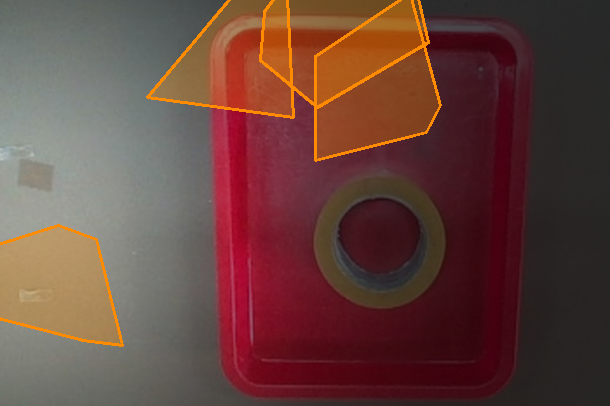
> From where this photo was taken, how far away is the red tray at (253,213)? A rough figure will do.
24 inches from the camera.
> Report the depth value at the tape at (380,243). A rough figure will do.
24 inches, roughly.
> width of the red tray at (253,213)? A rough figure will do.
My estimate is 10 inches.
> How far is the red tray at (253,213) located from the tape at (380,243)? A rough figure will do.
About 5 inches.
